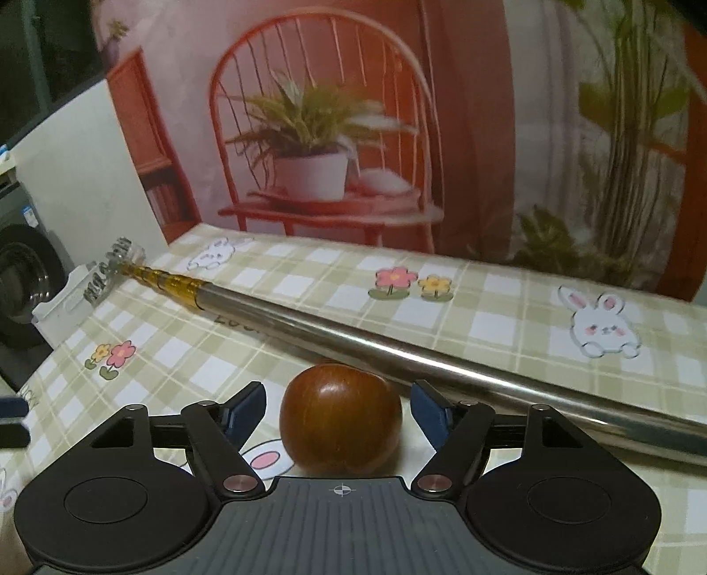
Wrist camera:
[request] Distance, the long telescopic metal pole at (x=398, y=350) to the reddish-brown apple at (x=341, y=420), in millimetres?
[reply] My estimate is 74 millimetres.
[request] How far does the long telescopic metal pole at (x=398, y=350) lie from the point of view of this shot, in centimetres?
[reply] The camera is 20.9 centimetres from the long telescopic metal pole at (x=398, y=350).
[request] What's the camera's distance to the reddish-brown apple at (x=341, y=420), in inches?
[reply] Maybe 5.9 inches.
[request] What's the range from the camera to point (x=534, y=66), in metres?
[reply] The camera is 0.272 metres from point (x=534, y=66).
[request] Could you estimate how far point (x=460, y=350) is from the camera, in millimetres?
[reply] Close to 231 millimetres.
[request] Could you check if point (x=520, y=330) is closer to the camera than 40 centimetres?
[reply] yes
